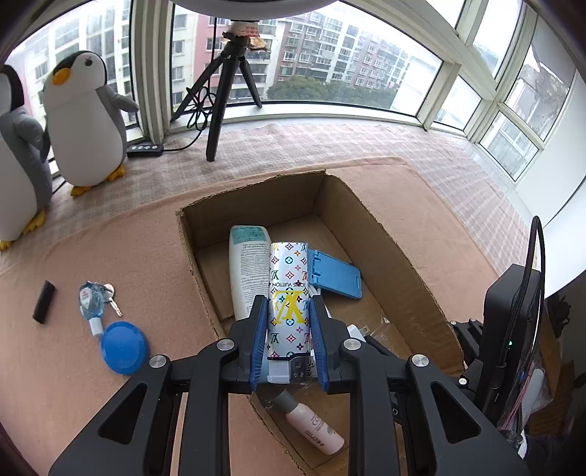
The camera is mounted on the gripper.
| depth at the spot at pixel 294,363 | 10 cm |
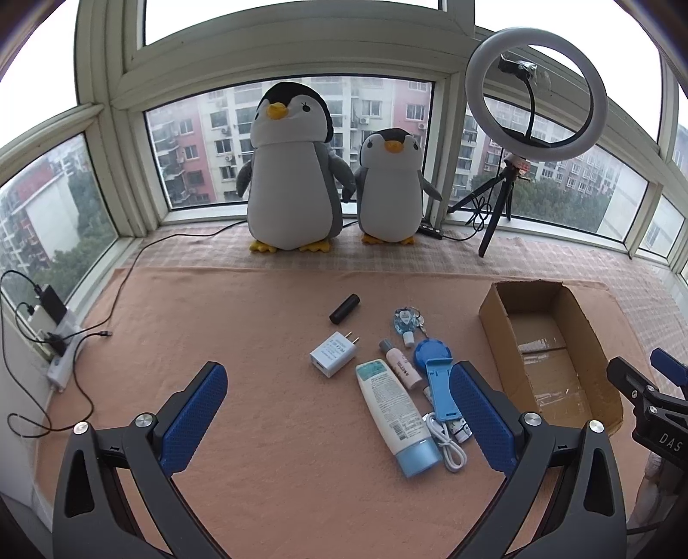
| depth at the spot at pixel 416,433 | 22 cm |
